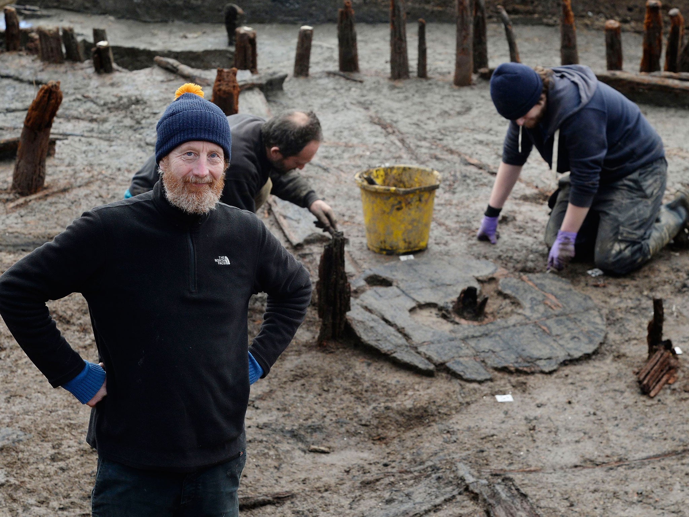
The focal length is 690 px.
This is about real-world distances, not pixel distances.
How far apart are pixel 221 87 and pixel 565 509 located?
4449 millimetres

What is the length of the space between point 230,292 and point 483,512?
159 centimetres

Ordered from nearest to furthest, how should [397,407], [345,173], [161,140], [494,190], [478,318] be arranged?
[161,140], [397,407], [478,318], [494,190], [345,173]

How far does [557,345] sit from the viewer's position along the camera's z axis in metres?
4.36

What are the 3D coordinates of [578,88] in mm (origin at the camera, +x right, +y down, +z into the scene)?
(1633, -1185, 4789)

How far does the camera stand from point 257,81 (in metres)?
8.88

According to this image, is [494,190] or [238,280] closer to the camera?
[238,280]

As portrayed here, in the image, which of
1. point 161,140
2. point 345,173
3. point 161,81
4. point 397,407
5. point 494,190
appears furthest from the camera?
point 161,81

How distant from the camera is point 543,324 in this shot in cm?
456

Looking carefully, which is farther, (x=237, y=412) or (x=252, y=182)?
(x=252, y=182)

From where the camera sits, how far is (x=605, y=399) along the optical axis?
385 cm

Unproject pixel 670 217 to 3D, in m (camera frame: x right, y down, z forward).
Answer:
(2.57, -0.32, 5.41)

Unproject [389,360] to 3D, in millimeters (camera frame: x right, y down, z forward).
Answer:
(277, 626, 4211)

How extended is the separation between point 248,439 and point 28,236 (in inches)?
109

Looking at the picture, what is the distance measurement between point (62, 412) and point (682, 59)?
851 cm

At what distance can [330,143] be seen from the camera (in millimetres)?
7766

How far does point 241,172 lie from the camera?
3904 millimetres

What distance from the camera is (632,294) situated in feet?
16.3

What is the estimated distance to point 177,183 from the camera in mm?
1952

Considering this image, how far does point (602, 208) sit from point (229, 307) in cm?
400

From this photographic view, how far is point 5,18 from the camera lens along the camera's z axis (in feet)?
34.5

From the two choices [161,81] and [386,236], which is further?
[161,81]

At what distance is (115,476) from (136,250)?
0.64m
